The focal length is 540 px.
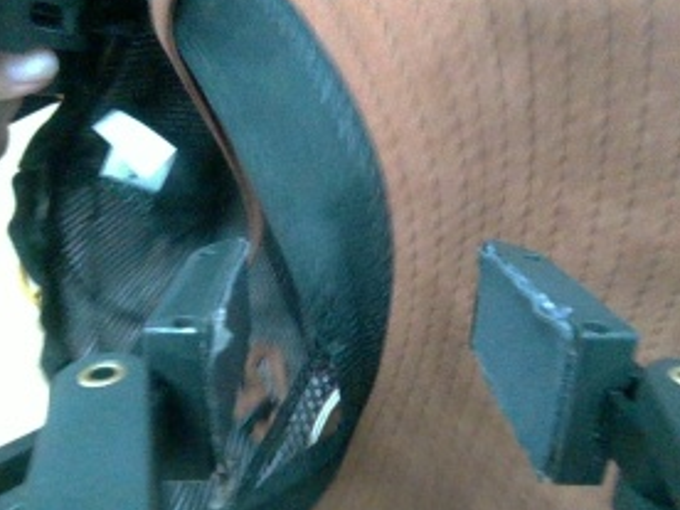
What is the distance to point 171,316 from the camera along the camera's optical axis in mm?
75

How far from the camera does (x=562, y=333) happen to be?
0.075 metres

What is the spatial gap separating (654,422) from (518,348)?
2.4 centimetres

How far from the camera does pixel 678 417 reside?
0.210 ft

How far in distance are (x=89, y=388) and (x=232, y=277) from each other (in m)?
0.031

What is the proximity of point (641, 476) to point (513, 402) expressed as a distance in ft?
0.076

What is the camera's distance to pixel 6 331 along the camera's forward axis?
0.370 meters

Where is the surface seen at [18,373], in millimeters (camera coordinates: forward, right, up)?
(342, -214, -79)

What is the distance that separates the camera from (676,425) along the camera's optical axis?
63 mm

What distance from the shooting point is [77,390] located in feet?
0.213

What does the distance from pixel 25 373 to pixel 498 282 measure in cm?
35.0

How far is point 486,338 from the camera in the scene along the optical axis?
103 mm

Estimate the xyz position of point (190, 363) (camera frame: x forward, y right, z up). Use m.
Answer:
(0.072, -0.020, -0.015)

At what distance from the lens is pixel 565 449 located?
78mm
